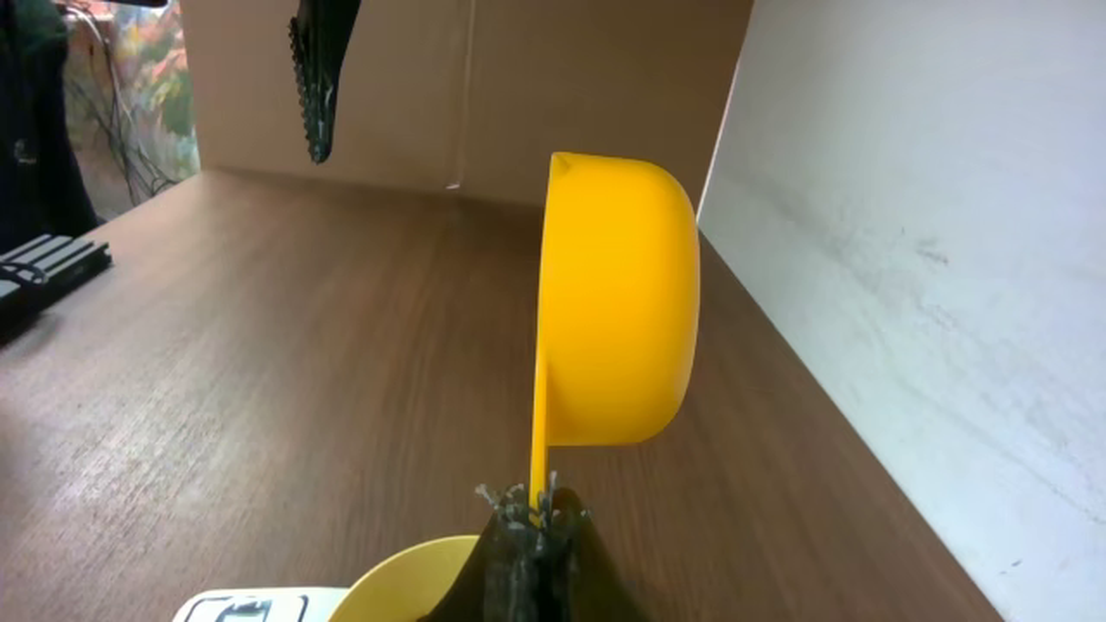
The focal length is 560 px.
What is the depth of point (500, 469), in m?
0.41
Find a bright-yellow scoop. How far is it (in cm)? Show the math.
Location: (619, 241)
Opposite edges: (537, 328), (696, 337)
Size in the image = √((696 − 537)² + (337 − 328)²) = 159 px
Physical size ≈ 3.0 cm
Depth = focal length × physical size ÷ size in the image = 560 × 3.0 ÷ 159 = 10.6 cm
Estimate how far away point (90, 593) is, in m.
0.29
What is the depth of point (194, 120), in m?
0.84
